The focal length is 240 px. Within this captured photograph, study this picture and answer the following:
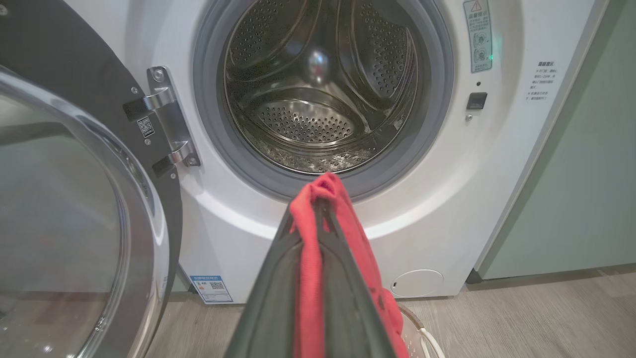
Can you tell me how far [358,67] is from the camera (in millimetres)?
640

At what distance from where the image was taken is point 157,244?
21.7cm

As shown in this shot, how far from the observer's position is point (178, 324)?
1.955 ft

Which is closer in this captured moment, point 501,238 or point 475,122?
point 475,122

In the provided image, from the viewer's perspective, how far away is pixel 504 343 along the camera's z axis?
0.501 meters

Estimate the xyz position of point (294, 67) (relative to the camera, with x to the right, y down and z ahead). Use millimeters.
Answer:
(-56, -278, 647)

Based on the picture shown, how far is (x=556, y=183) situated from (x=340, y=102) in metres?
0.497

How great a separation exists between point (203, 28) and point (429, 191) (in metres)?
0.394

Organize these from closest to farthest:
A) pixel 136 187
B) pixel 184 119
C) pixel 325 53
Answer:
pixel 136 187
pixel 184 119
pixel 325 53

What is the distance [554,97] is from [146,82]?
20.29 inches

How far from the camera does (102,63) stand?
0.734ft

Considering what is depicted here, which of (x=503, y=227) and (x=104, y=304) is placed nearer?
(x=104, y=304)

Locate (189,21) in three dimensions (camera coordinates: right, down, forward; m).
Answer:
(-0.142, -0.170, 0.269)

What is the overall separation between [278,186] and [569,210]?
20.48 inches

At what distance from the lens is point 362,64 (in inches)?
25.03

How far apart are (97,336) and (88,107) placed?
0.215 metres

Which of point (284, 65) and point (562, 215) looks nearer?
point (562, 215)

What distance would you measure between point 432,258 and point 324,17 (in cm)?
59.0

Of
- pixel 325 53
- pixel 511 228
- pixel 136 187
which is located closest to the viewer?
pixel 136 187

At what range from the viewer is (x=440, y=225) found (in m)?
0.427

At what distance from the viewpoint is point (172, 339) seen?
1.857 feet

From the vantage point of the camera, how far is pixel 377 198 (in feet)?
1.381

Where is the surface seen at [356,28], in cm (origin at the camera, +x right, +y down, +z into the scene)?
(9.8, -35.3, 59.3)
